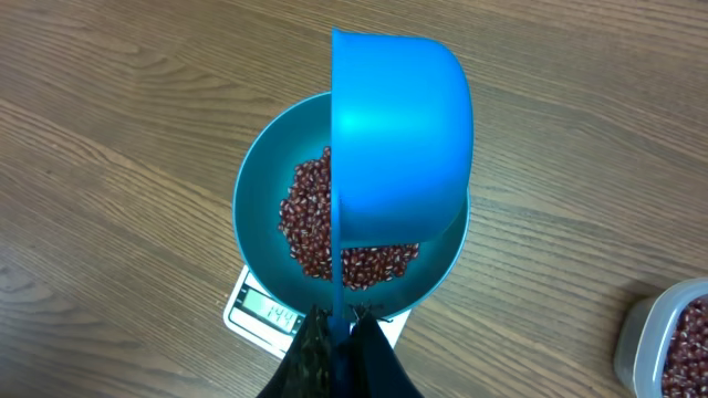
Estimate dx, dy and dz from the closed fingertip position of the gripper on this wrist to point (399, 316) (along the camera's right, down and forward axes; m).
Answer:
(0.043, 0.069, 0.216)

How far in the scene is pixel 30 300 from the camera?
378 millimetres

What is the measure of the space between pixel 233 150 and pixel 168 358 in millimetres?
217

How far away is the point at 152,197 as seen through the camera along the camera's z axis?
38.4cm

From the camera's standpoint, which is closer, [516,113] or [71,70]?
[516,113]

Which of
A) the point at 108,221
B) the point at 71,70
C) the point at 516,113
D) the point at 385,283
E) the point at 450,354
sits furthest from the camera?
the point at 71,70

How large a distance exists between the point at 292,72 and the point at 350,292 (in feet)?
0.807

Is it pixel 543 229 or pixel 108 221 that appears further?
pixel 108 221

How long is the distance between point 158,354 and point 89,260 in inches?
5.05

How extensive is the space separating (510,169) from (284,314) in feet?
0.829

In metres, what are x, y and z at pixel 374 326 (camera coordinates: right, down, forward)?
(0.005, 0.029, 0.079)

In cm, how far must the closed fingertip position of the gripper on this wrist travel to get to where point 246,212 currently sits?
19.6

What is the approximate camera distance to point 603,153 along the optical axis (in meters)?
0.337

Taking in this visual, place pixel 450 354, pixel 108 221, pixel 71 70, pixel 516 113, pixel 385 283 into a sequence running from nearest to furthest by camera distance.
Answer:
pixel 385 283, pixel 450 354, pixel 516 113, pixel 108 221, pixel 71 70

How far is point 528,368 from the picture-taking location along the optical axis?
1.016 ft

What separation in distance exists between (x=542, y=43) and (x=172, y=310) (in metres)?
0.464

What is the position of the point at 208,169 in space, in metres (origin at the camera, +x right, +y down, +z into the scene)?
(-0.152, -0.030, 0.382)

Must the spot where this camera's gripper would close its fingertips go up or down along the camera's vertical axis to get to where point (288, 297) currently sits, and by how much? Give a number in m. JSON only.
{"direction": "down", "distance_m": 0.036}

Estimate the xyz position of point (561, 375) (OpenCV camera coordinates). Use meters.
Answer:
(0.181, 0.153, 0.306)

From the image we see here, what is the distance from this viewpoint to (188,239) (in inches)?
14.55

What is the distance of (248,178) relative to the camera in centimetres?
27.4

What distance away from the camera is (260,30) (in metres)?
0.409

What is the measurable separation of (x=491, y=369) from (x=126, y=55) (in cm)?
51.8

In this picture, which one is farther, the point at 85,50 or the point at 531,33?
the point at 85,50

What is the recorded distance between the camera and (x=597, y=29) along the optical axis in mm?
362

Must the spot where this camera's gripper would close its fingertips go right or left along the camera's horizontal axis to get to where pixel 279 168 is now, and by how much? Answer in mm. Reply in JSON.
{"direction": "left", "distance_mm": 60}

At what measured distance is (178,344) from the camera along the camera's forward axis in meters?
0.350
